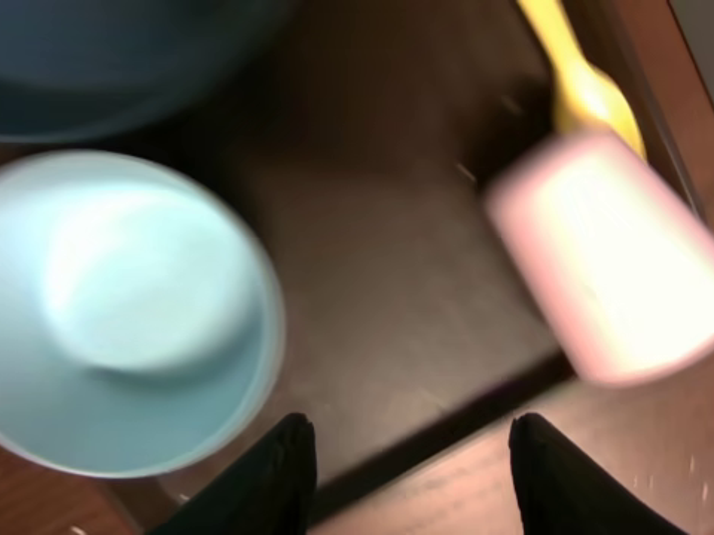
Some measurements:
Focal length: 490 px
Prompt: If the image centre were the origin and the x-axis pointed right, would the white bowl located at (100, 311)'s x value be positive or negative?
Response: negative

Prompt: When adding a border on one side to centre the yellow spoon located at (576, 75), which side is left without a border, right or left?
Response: left

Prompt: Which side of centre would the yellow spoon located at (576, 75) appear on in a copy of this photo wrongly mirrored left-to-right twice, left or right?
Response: right

